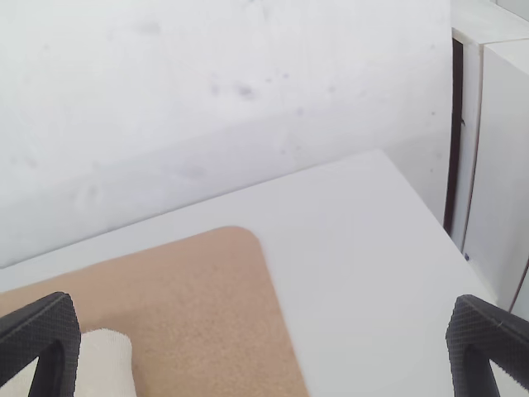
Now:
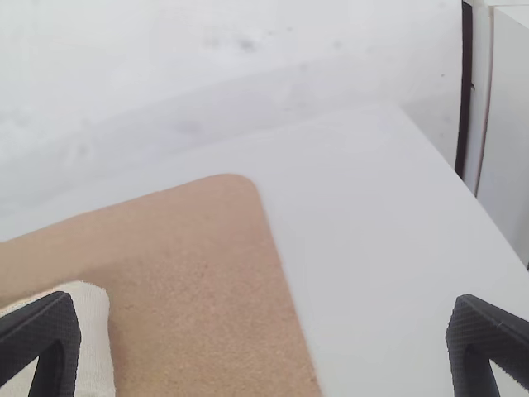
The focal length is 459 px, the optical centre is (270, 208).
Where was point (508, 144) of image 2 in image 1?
[497, 177]
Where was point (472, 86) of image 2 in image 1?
[462, 121]
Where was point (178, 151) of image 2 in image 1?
[182, 193]
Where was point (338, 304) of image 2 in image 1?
[332, 347]
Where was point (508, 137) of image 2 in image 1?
[497, 171]
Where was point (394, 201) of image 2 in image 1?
[382, 252]
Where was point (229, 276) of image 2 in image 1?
[236, 323]
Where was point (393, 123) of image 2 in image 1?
[382, 175]
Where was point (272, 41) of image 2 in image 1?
[269, 88]
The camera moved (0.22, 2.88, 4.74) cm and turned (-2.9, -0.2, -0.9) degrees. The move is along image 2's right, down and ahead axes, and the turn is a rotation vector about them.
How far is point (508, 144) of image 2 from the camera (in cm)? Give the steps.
Same point in image 1: (497, 177)
Lens distortion: too large to triangulate
Depth: about 76.7 cm
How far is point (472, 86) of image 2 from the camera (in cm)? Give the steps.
Same point in image 1: (462, 121)
Lens distortion: too large to triangulate
Depth: about 82.8 cm
